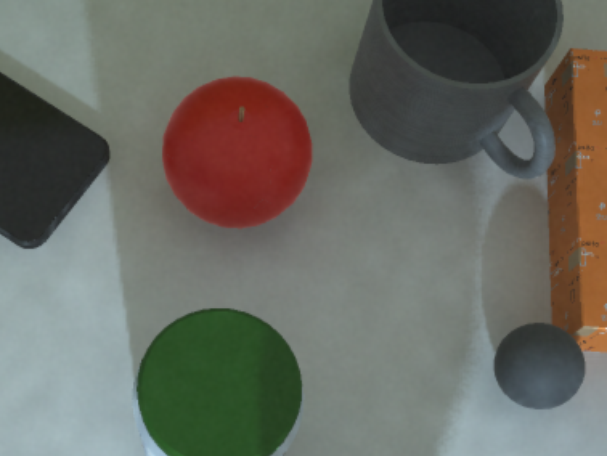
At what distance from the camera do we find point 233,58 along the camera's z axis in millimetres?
544

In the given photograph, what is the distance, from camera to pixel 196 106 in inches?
17.98

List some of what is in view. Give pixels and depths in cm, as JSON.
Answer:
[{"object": "ball", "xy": [540, 366], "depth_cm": 45.2}, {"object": "jar", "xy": [217, 403], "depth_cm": 35.7}]

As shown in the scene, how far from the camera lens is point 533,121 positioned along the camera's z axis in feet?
1.540

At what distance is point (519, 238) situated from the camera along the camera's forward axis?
0.522 meters

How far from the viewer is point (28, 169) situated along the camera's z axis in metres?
0.495

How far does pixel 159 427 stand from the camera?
35.1cm

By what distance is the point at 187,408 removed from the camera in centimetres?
35.5

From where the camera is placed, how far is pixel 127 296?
1.586ft
